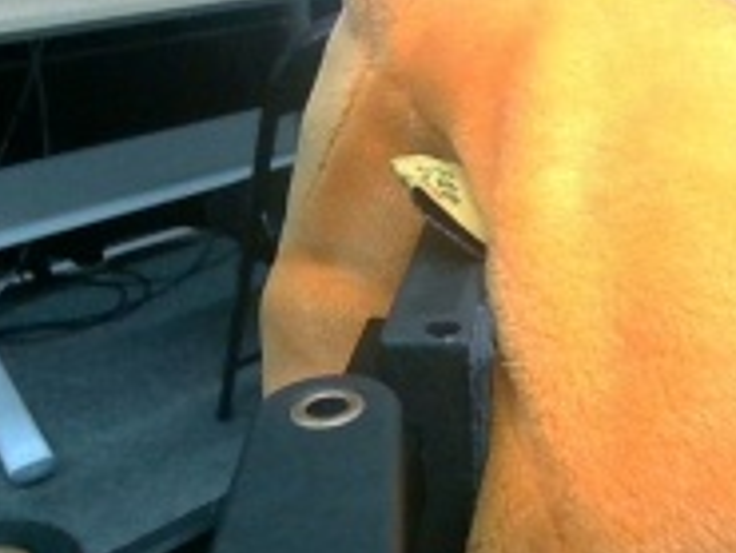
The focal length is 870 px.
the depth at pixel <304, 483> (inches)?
2.6 in
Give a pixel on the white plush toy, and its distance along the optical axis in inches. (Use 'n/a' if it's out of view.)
n/a
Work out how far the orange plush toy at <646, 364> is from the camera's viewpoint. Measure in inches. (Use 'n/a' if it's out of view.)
3.0 in
